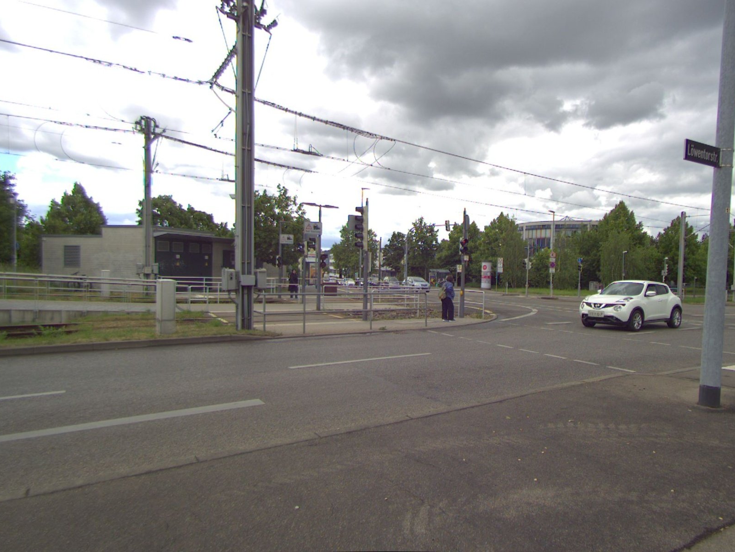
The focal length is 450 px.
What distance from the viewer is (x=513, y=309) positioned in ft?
66.5

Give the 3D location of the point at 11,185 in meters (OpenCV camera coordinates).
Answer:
(-20.87, -5.13, 27.62)

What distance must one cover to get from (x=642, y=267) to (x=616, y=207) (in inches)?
510

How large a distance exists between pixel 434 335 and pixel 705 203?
22.7 feet

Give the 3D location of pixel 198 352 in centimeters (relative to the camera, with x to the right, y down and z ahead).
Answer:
(-307, 135, 840)

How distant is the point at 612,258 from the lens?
2094 inches

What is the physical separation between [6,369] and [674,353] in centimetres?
1160

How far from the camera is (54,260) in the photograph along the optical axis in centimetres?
2955

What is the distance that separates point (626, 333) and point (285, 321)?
9632 mm

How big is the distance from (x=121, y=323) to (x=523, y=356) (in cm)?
1050

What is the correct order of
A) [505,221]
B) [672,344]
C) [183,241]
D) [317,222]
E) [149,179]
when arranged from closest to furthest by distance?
[672,344]
[317,222]
[149,179]
[183,241]
[505,221]

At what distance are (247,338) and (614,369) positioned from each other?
7.35 metres

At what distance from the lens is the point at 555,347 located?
9.47 metres

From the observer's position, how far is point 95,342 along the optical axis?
8.86 m

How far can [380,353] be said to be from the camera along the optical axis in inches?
328

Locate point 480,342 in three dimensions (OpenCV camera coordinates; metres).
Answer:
(2.55, 1.44, 10.07)

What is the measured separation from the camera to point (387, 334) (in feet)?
35.9

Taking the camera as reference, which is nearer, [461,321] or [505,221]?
[461,321]

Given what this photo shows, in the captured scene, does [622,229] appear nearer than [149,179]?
No

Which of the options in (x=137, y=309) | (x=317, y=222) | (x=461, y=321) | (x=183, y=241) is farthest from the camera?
(x=183, y=241)

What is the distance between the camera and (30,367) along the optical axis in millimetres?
7075

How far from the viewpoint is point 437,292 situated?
15293mm

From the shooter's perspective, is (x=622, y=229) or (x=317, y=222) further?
(x=622, y=229)
